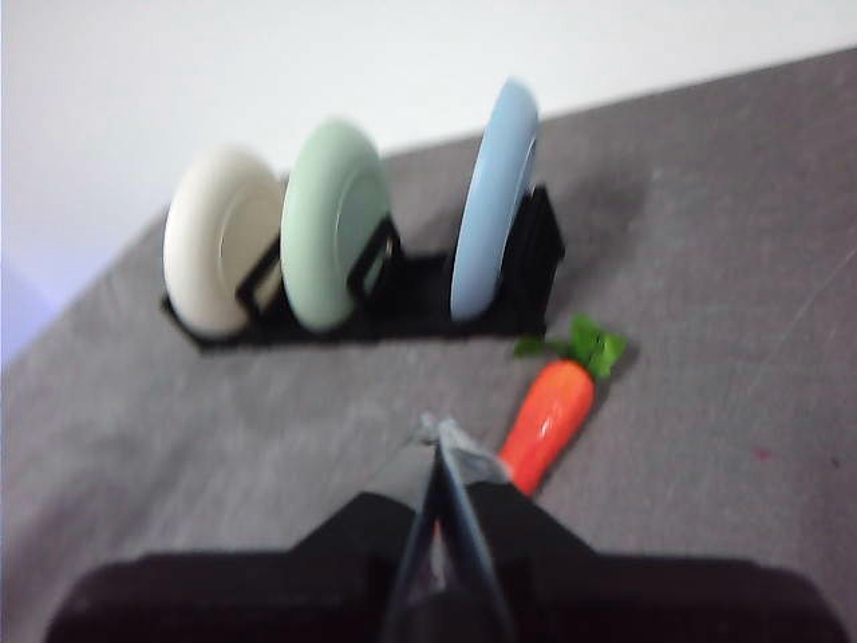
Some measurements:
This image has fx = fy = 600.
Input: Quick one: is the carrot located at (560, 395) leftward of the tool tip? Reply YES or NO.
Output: NO
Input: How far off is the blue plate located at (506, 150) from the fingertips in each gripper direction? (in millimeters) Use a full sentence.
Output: Reaching the blue plate means the fingers travel 46 mm right, 32 mm up and 298 mm forward.
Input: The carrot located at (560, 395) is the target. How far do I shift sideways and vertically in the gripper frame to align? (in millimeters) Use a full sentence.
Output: The sideways and vertical offset from the gripper's axis to the carrot located at (560, 395) is 83 mm right and 124 mm down.
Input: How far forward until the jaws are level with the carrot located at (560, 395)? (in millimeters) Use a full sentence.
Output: Ignoring sideways offset, the carrot located at (560, 395) is ahead of the fingertips along the gripper's axis by 247 mm.
